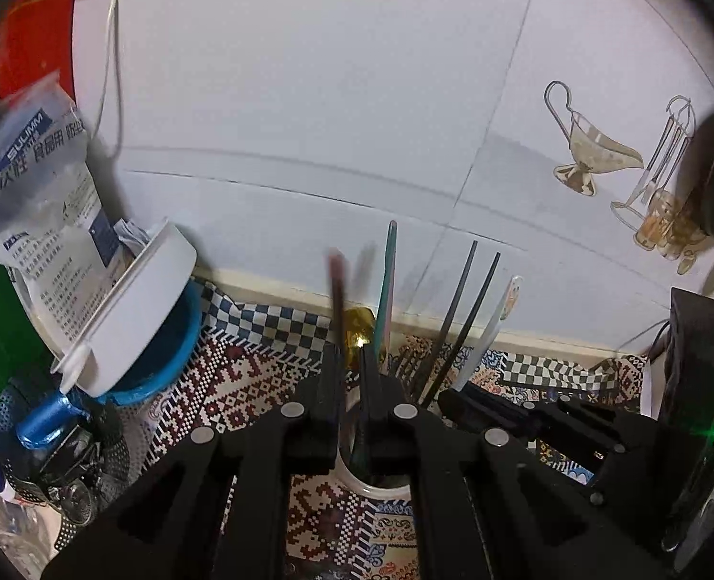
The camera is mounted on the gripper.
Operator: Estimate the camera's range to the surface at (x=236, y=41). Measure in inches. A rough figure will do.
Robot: Looks like 6 in.
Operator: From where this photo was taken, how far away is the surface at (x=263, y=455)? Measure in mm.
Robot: Around 60 mm.
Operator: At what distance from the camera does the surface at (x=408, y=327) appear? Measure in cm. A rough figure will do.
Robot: That's 34 cm.
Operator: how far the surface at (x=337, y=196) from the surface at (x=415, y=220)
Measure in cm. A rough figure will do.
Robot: About 7 cm.
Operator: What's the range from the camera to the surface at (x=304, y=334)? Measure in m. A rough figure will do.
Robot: Estimated at 0.34 m.
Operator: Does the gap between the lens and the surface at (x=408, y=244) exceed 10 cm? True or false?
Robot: true
